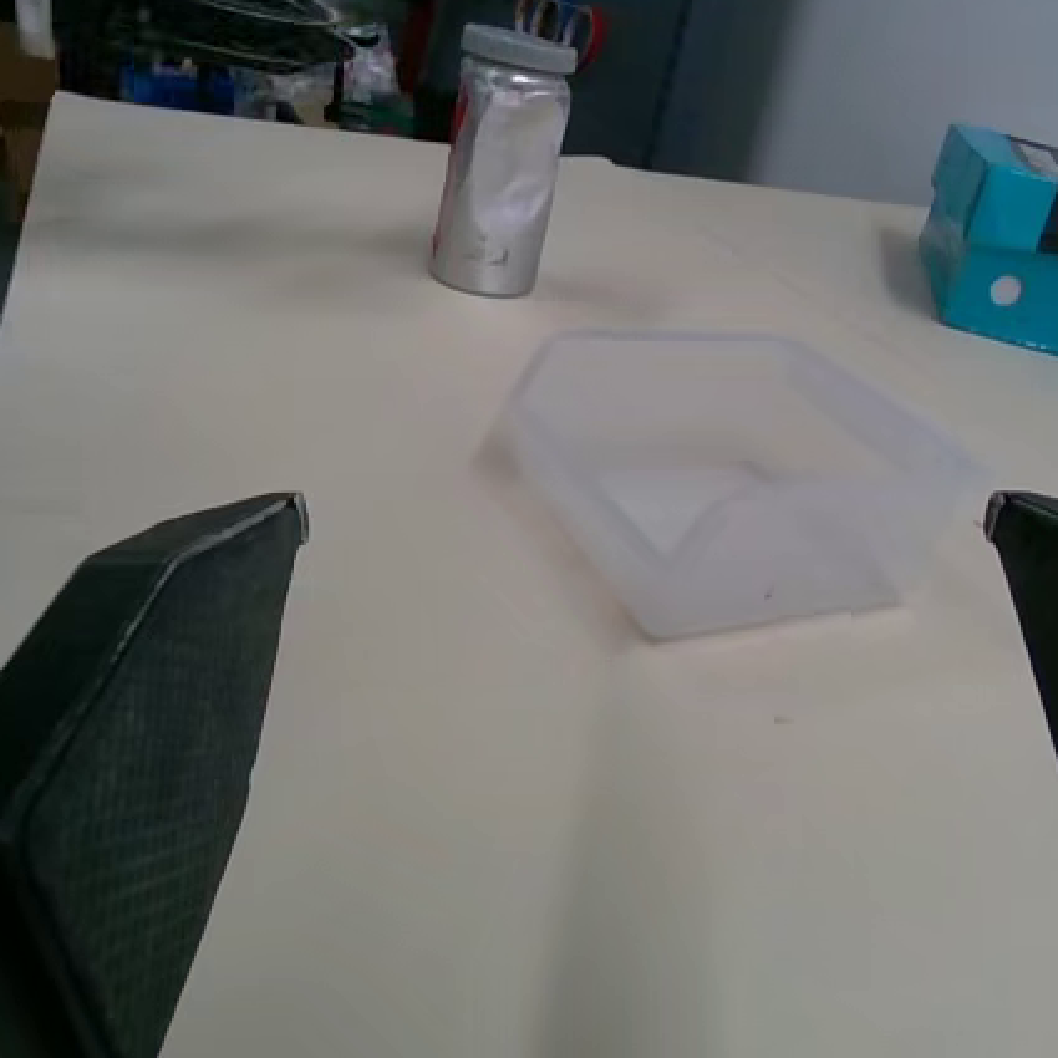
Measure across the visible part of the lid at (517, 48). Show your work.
Physical span ≈ 5.1 cm
Endpoints: (465, 37), (577, 62)
Span in the image = √((577 − 465)² + (62 − 37)²) = 115 px
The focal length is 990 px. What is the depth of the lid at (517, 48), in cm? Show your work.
Distance from the camera = focal length × physical span ÷ span in the image = 990 × 5.1 ÷ 115 = 43.9 cm
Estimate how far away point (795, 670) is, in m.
0.269
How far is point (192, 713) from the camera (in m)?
0.073
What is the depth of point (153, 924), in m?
0.065
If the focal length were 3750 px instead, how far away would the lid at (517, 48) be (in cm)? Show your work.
Distance from the camera = focal length × physical span ÷ span in the image = 3750 × 5.1 ÷ 115 = 166.3 cm
